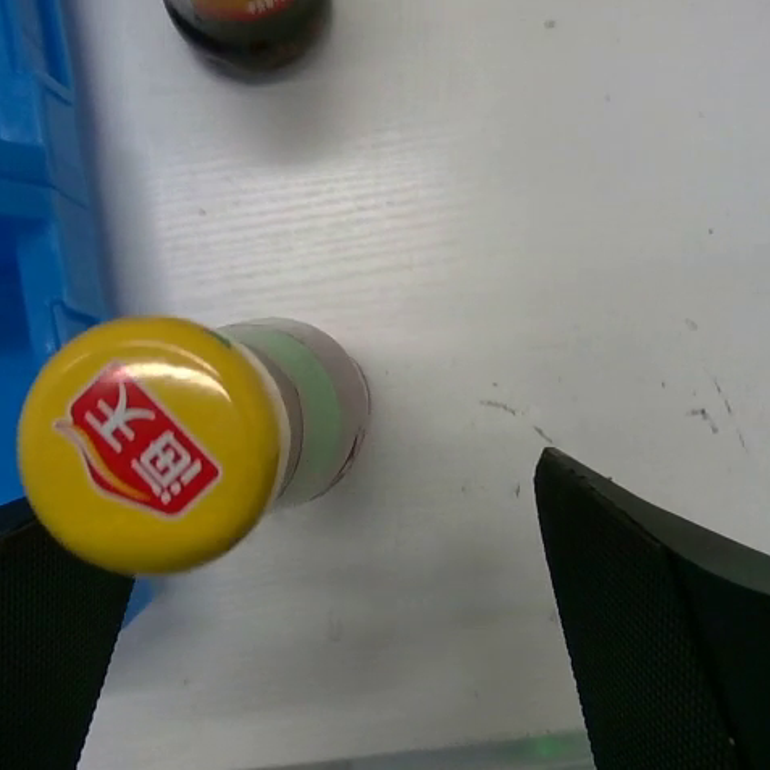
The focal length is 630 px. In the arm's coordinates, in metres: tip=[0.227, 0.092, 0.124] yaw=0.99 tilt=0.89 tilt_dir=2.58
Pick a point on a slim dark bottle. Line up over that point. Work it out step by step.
Slim dark bottle: pixel (251, 34)
Going straight down, the gripper lands at: (361, 432)
Error right in the picture ≈ -0.041 m
Error up in the picture ≈ 0.146 m
Picture right, in the arm's axes = (cos(yaw), sin(yaw)) = (cos(0.99), sin(0.99)) = (0.549, 0.836)
Picture up, in the arm's axes = (-sin(yaw), cos(yaw)) = (-0.836, 0.549)
Move = error right × picture right + error up × picture up = -0.041 × (0.549, 0.836) + 0.146 × (-0.836, 0.549) = (-0.145, 0.046) m
New position = tip + move = (0.227, 0.092) + (-0.145, 0.046) = (0.082, 0.138) m
Distance to move = √((-0.145)² + 0.046²) = 0.152 m
Lined up to begin with (within 0.02 m)? 0.152 ≥ 0.02, so no
